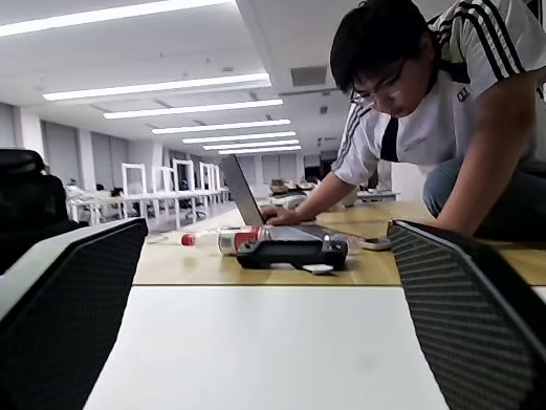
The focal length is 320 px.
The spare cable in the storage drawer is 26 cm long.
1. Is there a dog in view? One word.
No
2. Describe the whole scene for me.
A person in glasses and a white shirt with black stripes leans over a wooden table, with one hand at an open laptop. Bottles and a black device lie on the table in front of the laptop, and two dark gripper fingers frame the view. Behind is a large white office-like room with rows of ceiling lights and white furniture frames.
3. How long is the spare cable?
The spare cable is 26 cm long.
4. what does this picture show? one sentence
A person leans over a table with a laptop and bottles on it in a bright, open room, seen from between two dark gripper fingers.
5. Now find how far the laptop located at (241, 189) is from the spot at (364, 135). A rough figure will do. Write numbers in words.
Forty-three centimetres.
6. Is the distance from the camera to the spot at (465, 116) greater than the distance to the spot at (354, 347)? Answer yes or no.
Yes.
